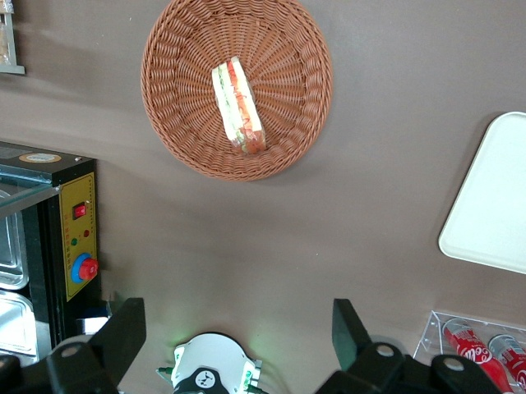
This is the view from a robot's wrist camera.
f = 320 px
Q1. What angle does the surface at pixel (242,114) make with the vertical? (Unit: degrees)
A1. 45°

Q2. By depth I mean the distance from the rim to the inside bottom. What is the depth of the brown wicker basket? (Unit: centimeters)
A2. 4.8 centimeters

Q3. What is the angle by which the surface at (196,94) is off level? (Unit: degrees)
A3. 3°

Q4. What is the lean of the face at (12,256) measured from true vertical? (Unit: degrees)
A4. 82°

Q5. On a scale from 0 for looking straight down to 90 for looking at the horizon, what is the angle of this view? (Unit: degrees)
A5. 20°

